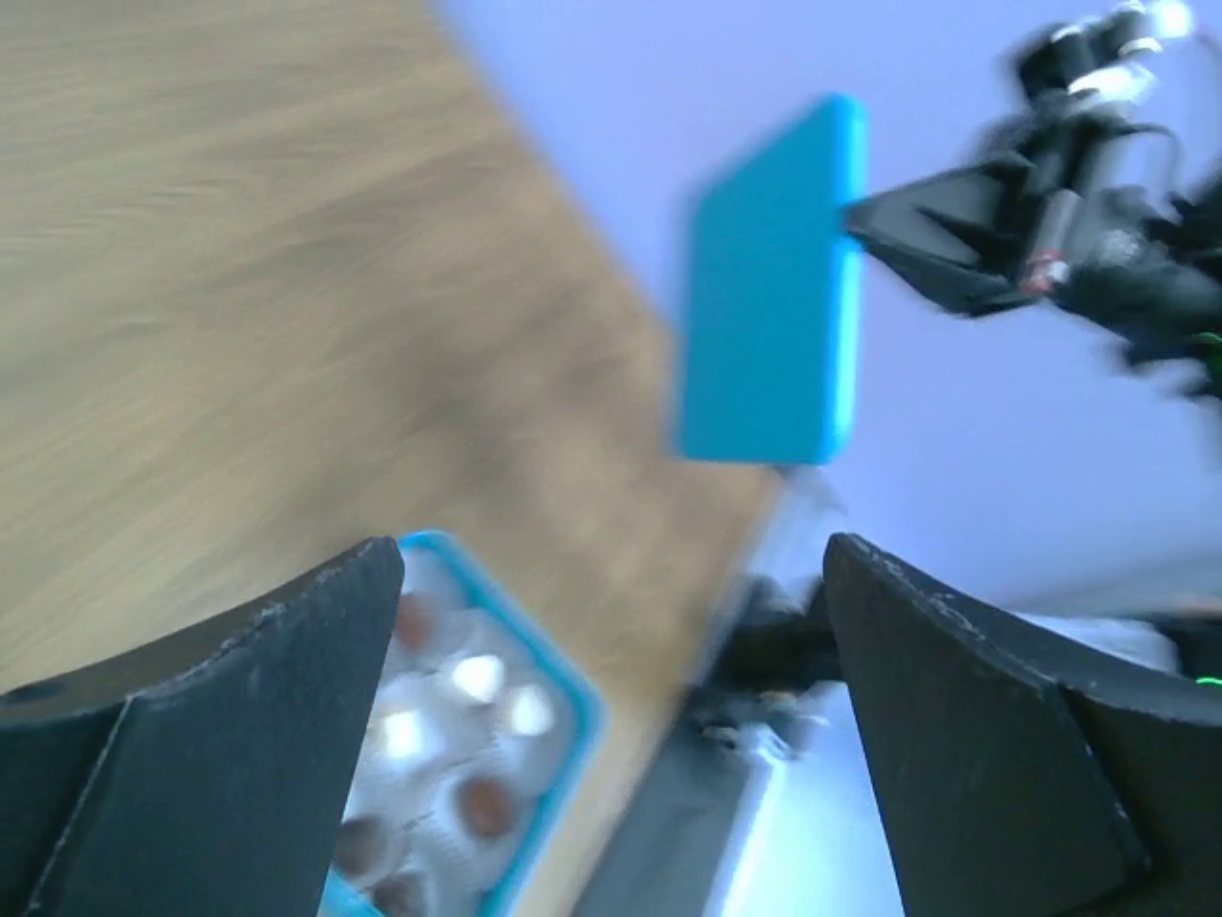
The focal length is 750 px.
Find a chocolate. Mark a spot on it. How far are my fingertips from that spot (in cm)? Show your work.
Where the fingertips would meet: at (608, 553), depth ≈ 14.9 cm
Chocolate: at (485, 801), depth ≈ 46.4 cm
Ahead = object depth − fingertip depth = 46.4 − 14.9 = 31.5 cm
Right of the fingertips ≈ -8.1 cm
Down from the fingertips ≈ 19.3 cm
Distance = √(ahead² + right² + down²) = √(31.5² + (-8.1)² + 19.3²) = 37.8 cm
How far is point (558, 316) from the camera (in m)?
0.716
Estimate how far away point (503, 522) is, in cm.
57.9
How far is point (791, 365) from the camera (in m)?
0.378
